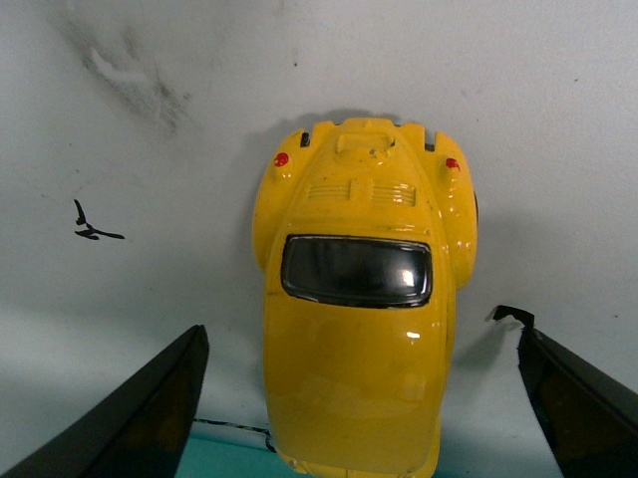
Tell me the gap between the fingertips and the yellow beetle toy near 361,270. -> That's about 3.6 centimeters.
